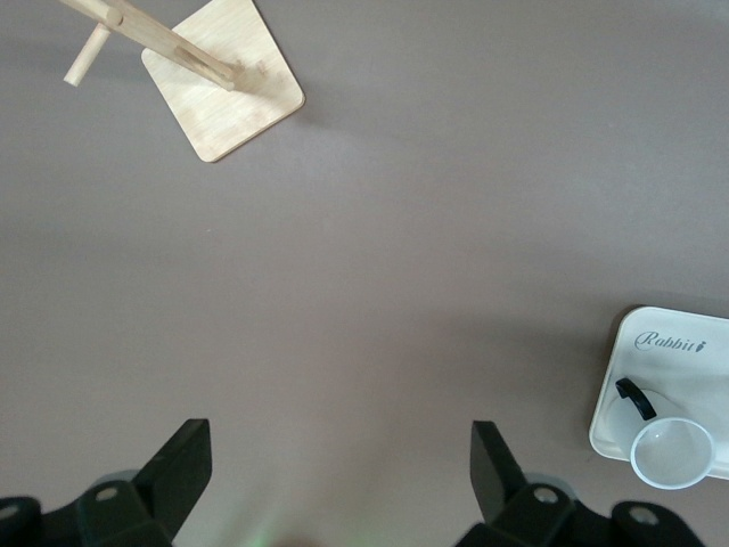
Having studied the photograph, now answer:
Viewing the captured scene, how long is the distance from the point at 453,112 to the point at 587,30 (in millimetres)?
177

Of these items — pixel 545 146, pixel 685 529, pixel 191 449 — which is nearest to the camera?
pixel 685 529

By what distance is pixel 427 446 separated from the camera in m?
0.642

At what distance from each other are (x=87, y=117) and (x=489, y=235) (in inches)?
22.15

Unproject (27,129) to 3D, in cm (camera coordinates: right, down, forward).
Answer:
(-46.9, -20.5, 60.3)

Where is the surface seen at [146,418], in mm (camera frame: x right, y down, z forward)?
(-342, 217, 676)

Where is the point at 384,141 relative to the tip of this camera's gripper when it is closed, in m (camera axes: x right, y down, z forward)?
(0.031, -0.237, 0.399)

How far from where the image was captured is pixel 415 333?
0.610 metres

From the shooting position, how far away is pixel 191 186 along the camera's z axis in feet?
1.963

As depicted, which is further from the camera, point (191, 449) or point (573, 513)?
point (191, 449)

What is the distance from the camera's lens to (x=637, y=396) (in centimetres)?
53.0

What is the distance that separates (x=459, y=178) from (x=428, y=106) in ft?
0.318

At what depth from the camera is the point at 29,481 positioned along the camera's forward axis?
2.363ft

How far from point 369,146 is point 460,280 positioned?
0.213 meters

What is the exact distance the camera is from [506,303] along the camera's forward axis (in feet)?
1.937

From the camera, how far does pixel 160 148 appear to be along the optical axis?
59.2 centimetres

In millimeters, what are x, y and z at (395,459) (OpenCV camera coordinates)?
(41, 268, 651)

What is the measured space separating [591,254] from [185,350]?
0.580 metres

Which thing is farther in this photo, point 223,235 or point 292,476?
point 292,476

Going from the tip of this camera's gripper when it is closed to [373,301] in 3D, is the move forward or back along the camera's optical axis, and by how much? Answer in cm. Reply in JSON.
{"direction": "forward", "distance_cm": 44.2}

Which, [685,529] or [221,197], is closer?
[685,529]

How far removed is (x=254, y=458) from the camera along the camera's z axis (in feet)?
2.207

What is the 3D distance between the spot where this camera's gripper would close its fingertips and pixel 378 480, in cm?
55.2

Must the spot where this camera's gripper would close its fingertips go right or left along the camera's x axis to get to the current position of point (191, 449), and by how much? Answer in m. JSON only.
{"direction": "left", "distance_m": 0.044}

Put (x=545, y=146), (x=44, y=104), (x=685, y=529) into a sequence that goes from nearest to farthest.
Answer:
1. (x=685, y=529)
2. (x=545, y=146)
3. (x=44, y=104)

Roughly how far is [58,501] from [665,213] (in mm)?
1008

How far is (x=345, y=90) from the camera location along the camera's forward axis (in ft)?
1.822
